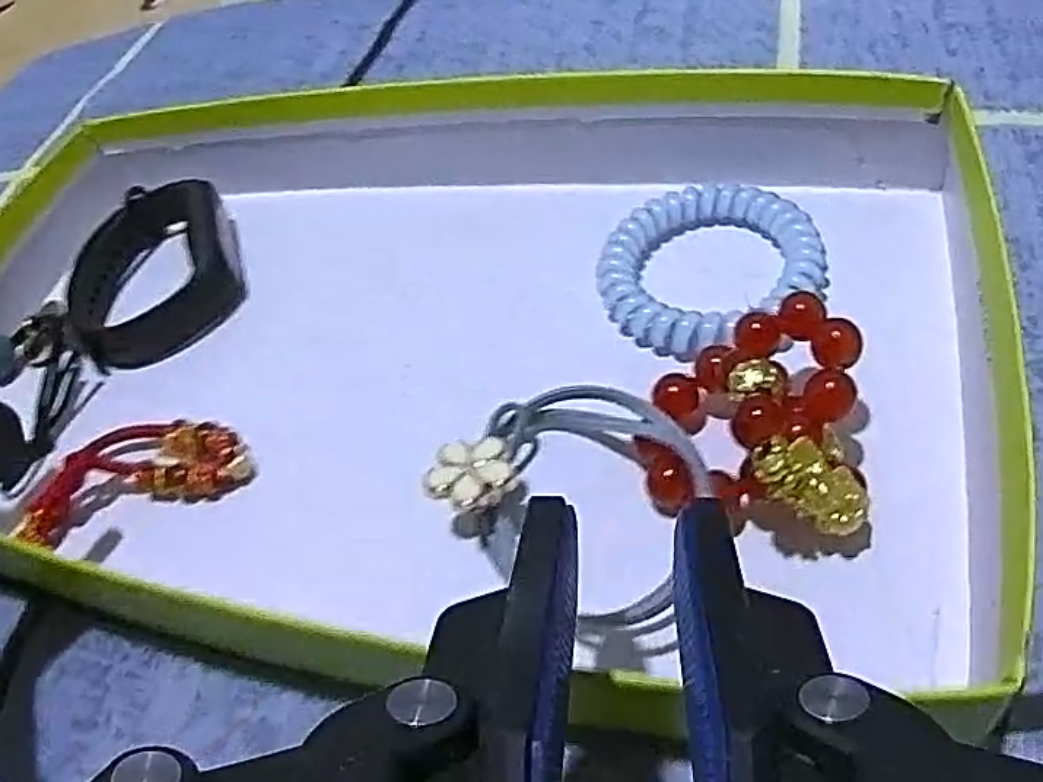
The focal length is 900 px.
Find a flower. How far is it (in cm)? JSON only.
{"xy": [474, 471], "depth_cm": 16.3}
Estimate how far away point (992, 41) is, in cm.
26.7
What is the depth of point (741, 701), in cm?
8.0
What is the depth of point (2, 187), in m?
0.321
